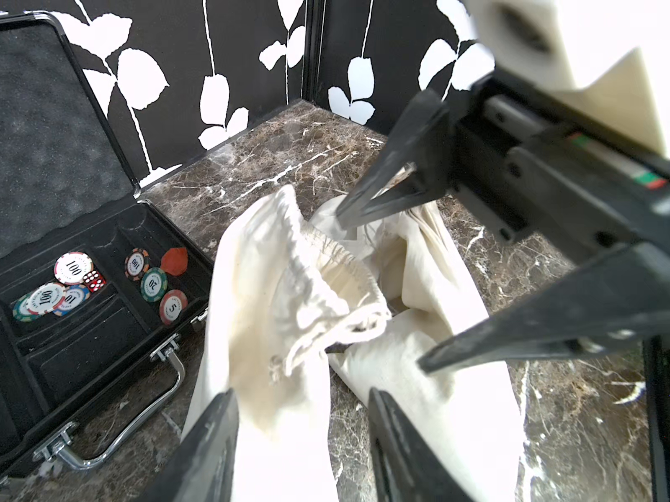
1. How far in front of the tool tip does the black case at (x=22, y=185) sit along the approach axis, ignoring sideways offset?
~25.2 cm
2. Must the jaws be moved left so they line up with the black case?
Yes
